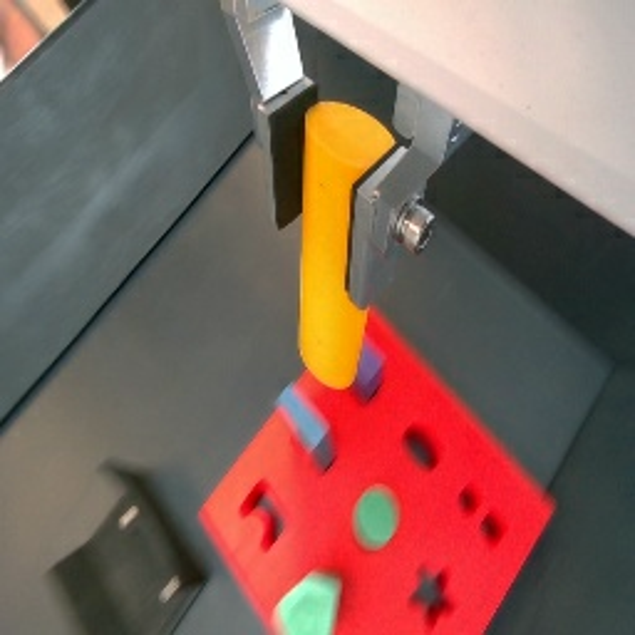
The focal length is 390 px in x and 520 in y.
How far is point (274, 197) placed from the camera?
0.468 feet

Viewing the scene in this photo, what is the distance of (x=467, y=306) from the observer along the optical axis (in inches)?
17.86

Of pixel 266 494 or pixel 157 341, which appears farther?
pixel 157 341

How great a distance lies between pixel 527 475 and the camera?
39.4cm

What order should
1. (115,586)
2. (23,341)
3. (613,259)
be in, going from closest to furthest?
(613,259) < (115,586) < (23,341)

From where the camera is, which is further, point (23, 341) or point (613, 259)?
point (23, 341)

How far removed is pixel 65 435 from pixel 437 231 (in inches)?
19.45

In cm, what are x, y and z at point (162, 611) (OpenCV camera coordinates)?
(-15.0, 22.5, 39.0)

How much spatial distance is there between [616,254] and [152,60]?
0.551m

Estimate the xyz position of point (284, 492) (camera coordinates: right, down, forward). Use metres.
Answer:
(-0.025, 0.126, 0.369)

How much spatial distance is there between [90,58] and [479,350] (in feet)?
1.755

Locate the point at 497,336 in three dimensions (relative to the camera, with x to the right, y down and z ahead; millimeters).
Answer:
(213, 16, 439)

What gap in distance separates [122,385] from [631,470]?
1.760 feet

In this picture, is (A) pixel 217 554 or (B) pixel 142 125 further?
(B) pixel 142 125

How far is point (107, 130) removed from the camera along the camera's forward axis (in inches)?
19.10

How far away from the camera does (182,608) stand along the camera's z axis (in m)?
0.388

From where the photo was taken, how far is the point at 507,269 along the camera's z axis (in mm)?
452

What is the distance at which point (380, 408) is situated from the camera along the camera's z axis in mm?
382

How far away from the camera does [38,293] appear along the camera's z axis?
0.471 m

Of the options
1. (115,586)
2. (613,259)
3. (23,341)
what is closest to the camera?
(613,259)

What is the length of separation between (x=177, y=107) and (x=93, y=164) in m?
0.121

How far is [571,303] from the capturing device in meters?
0.413

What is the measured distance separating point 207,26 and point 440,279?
0.400 m
